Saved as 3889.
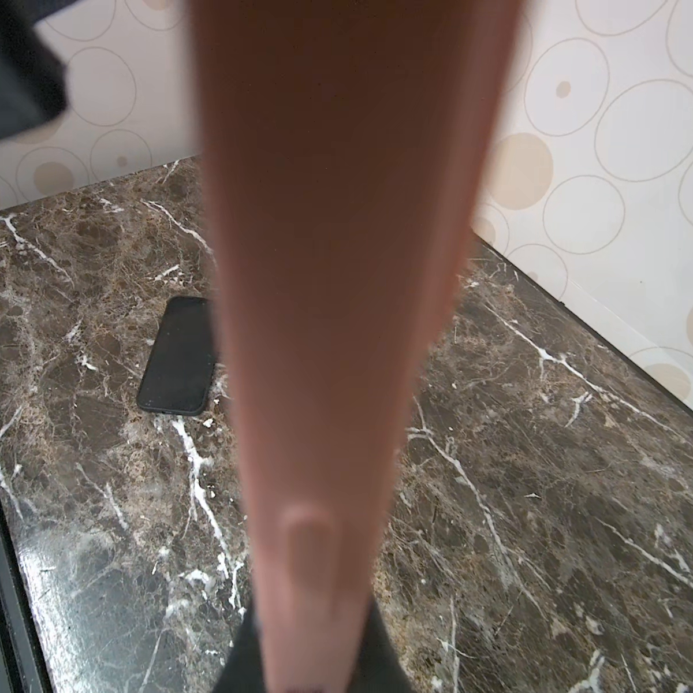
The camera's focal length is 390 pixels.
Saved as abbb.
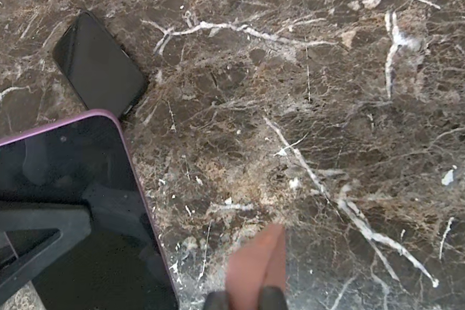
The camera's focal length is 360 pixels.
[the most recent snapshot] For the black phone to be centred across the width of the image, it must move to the right.
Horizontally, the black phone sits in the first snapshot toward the left.
